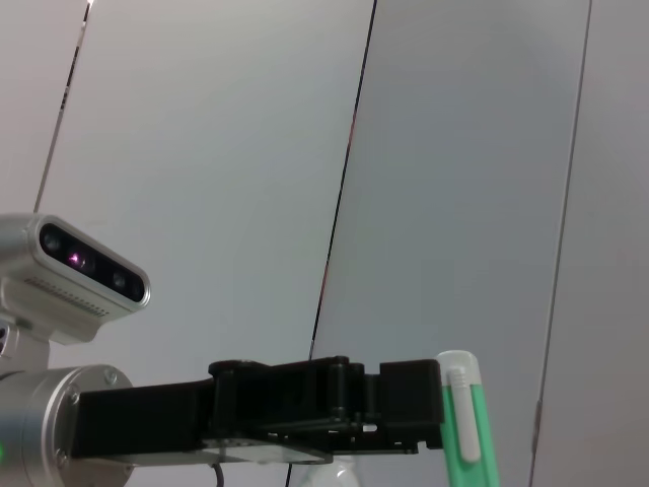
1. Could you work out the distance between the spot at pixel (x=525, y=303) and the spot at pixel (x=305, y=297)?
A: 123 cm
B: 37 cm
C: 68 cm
B
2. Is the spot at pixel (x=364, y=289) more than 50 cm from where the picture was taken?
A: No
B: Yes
B
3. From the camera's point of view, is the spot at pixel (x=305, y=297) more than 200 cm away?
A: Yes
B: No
B
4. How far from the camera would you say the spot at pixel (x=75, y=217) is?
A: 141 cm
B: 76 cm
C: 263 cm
B
